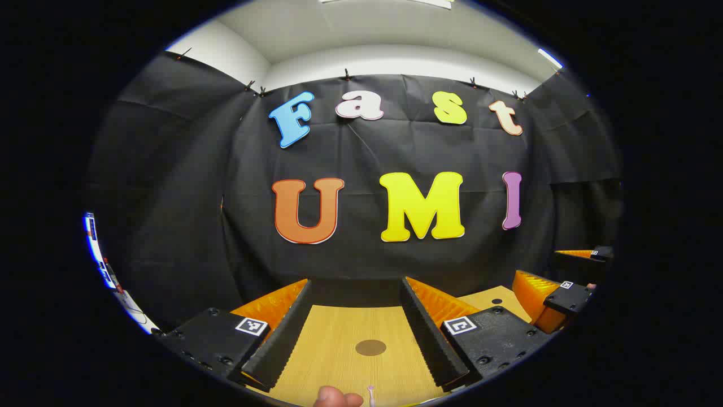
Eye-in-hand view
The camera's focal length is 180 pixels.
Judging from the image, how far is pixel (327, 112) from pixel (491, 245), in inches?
34 in
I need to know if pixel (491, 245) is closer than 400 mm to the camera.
no
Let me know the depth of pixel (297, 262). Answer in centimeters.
56 cm
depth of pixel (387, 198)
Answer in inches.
22 in
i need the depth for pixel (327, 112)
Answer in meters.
0.60 m
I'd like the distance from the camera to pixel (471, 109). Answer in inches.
22 in
